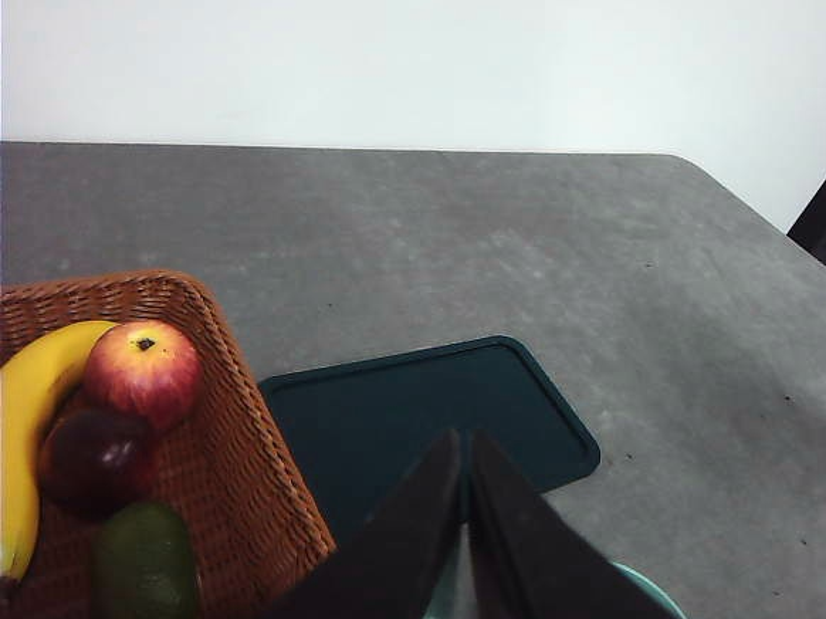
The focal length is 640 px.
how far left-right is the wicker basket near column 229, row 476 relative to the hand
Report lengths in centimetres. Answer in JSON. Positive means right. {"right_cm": -15.4}
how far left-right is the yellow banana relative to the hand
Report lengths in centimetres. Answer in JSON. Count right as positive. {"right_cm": -26.7}
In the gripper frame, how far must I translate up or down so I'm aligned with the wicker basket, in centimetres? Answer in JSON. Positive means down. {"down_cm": 18.8}
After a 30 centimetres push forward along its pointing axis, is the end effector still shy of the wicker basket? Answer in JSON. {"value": false}
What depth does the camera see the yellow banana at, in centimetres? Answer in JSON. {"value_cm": 40.5}
